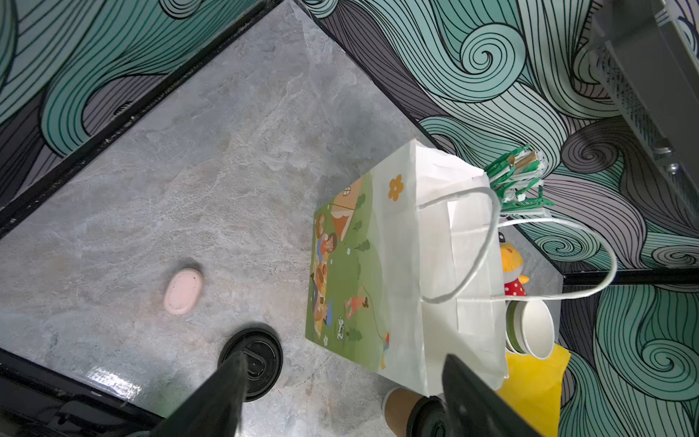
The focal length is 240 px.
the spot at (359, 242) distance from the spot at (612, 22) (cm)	43
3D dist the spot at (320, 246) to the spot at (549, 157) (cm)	61
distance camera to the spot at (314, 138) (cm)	50
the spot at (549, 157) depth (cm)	60
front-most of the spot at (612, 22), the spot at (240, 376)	spot at (240, 376)
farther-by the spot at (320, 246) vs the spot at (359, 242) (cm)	11
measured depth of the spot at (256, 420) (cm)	36
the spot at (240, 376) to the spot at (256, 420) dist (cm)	36
